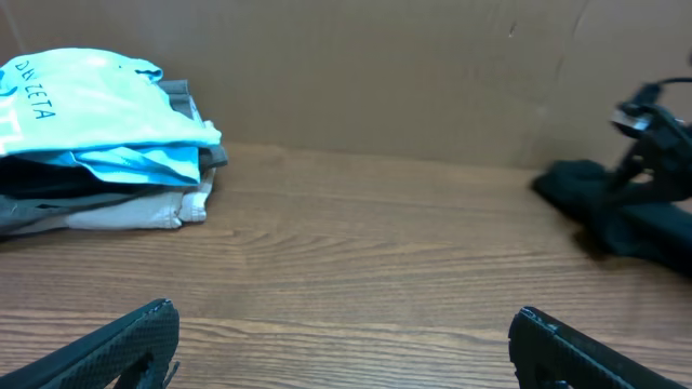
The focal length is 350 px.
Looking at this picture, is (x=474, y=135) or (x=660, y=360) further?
(x=474, y=135)

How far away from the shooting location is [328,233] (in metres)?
0.41

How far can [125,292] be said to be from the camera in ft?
0.99

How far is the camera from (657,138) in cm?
36.4

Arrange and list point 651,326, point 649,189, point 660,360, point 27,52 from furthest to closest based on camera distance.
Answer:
point 27,52 → point 649,189 → point 651,326 → point 660,360

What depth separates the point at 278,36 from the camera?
1.690 feet

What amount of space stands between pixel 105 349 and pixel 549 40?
2.124 ft

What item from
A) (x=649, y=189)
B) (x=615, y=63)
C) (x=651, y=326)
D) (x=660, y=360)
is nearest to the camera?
(x=660, y=360)

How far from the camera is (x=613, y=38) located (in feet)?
1.77

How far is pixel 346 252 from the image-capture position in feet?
1.26

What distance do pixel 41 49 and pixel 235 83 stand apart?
10.94 inches

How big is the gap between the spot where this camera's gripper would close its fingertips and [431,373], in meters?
0.21

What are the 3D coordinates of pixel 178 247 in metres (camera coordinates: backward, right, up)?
(-0.358, -0.173, -0.054)

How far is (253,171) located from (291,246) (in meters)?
0.18

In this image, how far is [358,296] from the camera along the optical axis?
33.2cm

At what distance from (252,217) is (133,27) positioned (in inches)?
13.39

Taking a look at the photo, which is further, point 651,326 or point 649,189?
point 649,189

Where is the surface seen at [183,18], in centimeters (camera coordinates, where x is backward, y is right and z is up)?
(-49.6, -23.5, 25.2)

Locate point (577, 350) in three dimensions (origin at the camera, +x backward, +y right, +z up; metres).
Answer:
(-0.069, 0.046, -0.031)

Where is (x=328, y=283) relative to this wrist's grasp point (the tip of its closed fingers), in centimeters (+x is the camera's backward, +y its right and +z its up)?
(-24.6, -1.9, -5.2)

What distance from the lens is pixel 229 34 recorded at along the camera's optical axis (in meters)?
0.51

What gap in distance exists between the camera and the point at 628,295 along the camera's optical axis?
378 mm

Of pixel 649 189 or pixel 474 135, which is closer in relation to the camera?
pixel 649 189

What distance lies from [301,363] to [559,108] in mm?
588

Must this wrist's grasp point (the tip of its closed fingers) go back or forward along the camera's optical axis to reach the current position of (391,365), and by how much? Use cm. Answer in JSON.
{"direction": "forward", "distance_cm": 17.8}

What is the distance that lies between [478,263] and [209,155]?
32.9 cm

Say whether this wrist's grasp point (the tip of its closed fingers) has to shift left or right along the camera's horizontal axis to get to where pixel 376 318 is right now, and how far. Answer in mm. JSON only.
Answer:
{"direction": "right", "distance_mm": 26}
